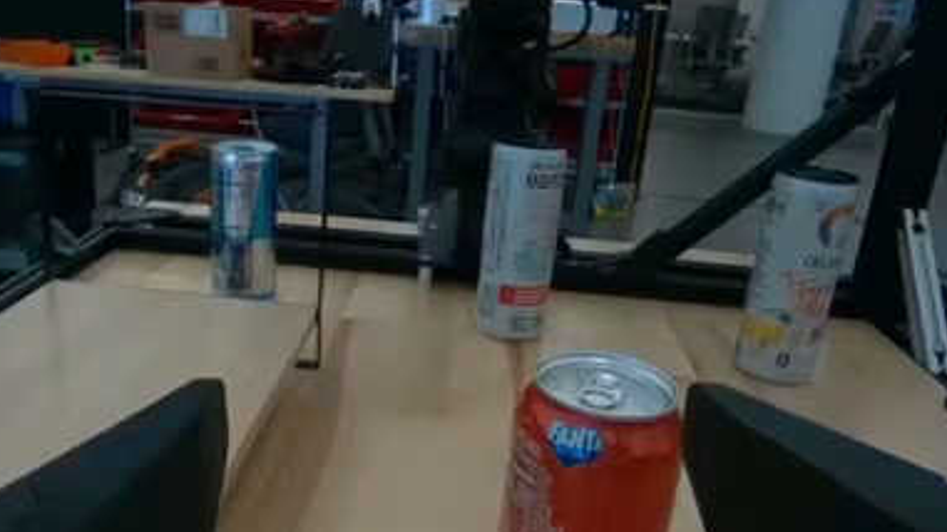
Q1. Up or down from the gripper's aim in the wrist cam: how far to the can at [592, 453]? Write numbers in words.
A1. four inches down

